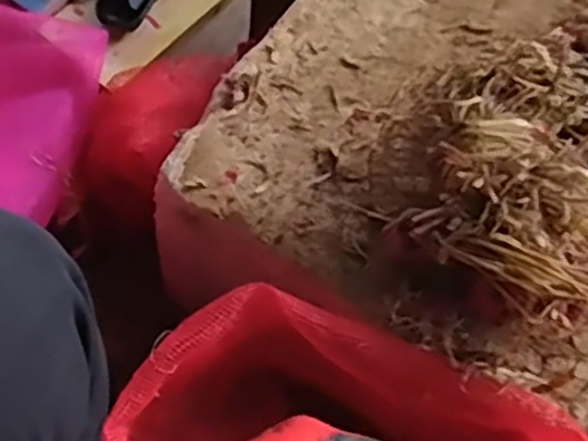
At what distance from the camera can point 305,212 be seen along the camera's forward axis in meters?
0.577

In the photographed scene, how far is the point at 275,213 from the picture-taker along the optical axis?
0.574 metres

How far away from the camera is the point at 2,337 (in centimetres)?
33.7

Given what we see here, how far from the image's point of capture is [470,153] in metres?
0.491

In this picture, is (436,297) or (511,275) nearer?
(511,275)

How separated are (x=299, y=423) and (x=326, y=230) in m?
0.256

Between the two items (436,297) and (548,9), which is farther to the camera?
(548,9)

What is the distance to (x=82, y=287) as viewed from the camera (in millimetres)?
403

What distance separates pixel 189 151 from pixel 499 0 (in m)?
0.291

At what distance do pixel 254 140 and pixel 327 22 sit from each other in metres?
0.130

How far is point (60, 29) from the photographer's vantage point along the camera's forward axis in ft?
2.468

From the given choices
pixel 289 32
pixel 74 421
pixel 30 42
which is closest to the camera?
pixel 74 421

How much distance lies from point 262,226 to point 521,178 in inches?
7.28

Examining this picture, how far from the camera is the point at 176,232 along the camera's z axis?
64.4 centimetres

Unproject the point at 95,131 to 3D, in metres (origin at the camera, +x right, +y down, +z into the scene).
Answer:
(-0.188, -0.085, 0.688)

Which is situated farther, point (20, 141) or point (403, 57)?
point (20, 141)

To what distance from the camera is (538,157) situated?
48.2 centimetres

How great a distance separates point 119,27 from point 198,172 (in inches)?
10.48

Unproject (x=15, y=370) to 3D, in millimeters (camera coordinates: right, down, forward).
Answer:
(-134, 72, 336)

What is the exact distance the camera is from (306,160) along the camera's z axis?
1.957 feet

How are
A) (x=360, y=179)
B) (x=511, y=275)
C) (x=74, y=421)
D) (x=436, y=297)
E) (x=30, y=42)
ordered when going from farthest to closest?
(x=30, y=42), (x=360, y=179), (x=436, y=297), (x=511, y=275), (x=74, y=421)

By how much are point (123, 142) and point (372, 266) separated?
0.247 m

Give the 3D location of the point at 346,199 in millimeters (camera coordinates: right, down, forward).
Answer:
(37, -15, 582)
